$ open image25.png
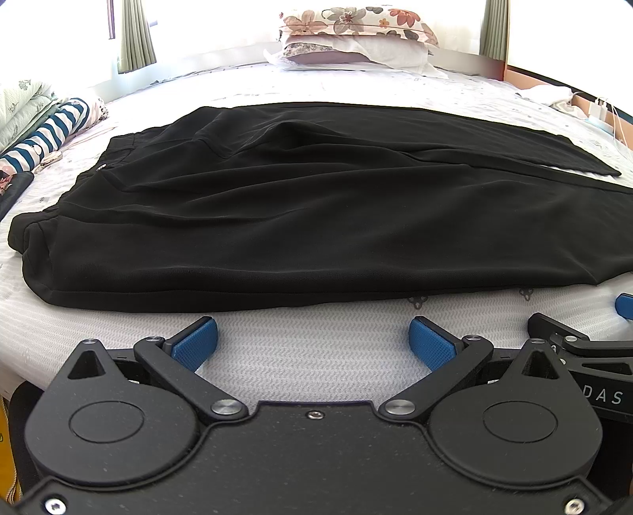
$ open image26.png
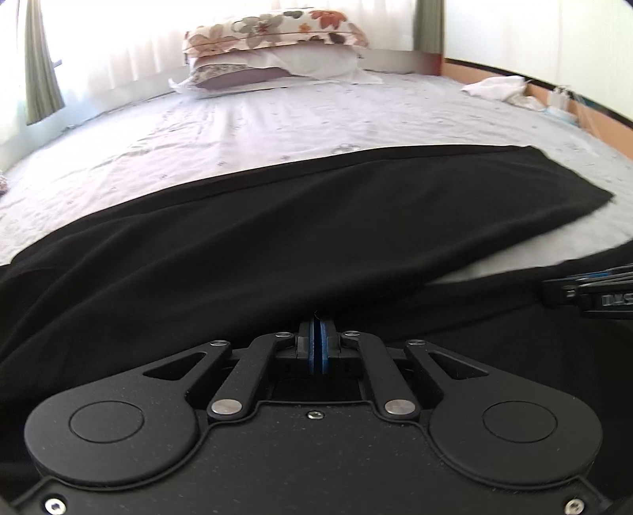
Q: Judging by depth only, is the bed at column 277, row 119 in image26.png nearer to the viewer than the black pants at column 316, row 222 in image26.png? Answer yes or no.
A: No
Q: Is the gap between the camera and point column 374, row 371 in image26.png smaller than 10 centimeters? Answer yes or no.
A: Yes
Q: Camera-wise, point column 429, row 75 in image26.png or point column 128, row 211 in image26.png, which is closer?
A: Point column 128, row 211 in image26.png
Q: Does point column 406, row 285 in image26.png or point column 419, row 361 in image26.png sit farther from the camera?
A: Point column 406, row 285 in image26.png
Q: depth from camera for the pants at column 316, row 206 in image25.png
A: Approximately 22.2 centimeters
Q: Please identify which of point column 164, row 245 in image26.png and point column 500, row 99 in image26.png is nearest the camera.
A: Point column 164, row 245 in image26.png
